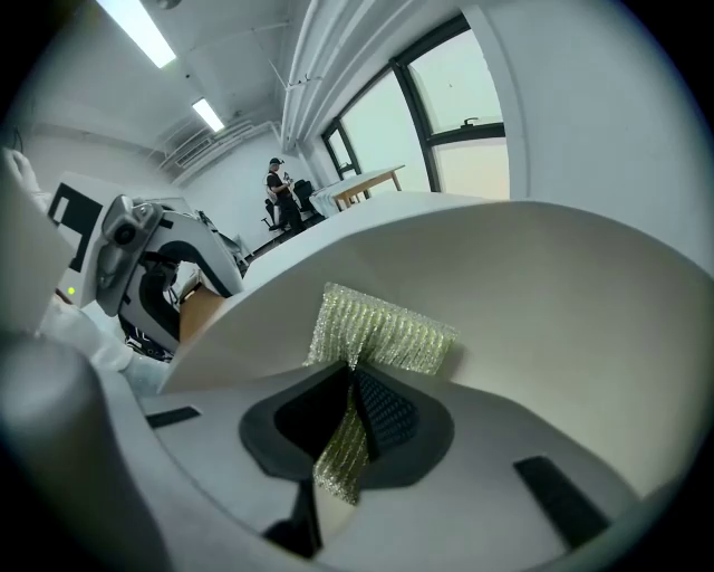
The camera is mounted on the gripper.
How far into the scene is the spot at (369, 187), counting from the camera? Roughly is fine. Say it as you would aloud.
One hundred thirty-nine centimetres
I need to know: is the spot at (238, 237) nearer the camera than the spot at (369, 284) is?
No
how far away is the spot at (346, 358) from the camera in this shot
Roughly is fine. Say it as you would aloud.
Twelve centimetres
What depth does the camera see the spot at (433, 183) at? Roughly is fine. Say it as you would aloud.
One hundred forty-nine centimetres
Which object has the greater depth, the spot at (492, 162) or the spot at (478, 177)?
The spot at (478, 177)
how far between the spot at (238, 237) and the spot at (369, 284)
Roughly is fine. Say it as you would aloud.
Four hundred seventy-eight centimetres
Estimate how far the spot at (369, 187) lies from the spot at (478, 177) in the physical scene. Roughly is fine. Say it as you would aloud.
Ninety-five centimetres
